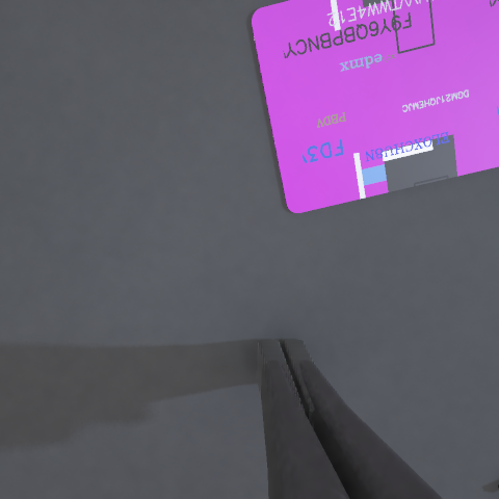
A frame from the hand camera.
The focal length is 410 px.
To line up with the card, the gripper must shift right.
